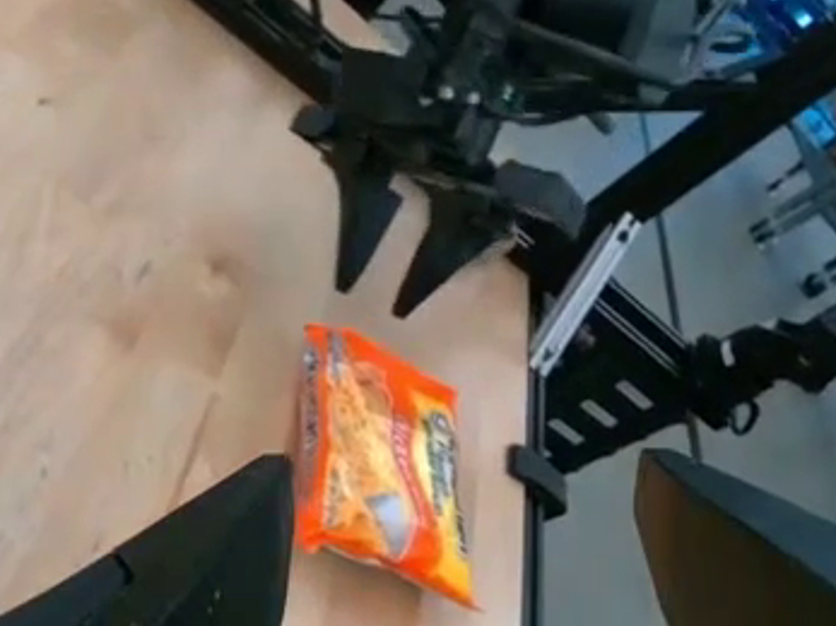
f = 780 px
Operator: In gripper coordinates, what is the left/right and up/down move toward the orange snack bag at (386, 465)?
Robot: left by 1.1 centimetres / down by 14.4 centimetres
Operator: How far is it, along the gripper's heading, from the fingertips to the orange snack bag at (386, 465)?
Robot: about 26.2 centimetres
